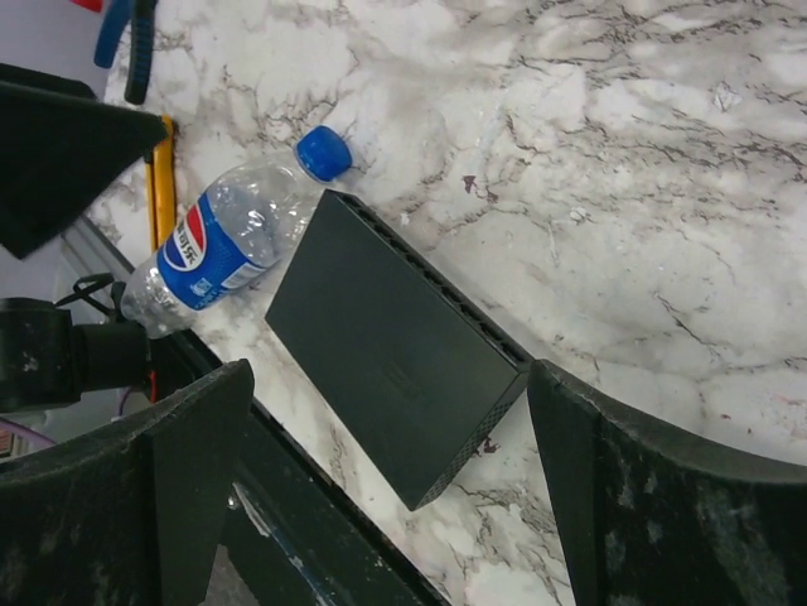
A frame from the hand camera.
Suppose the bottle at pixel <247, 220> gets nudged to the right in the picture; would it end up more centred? Yes
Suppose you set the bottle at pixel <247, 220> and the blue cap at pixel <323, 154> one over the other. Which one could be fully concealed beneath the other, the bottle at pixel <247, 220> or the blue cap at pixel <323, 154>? The blue cap
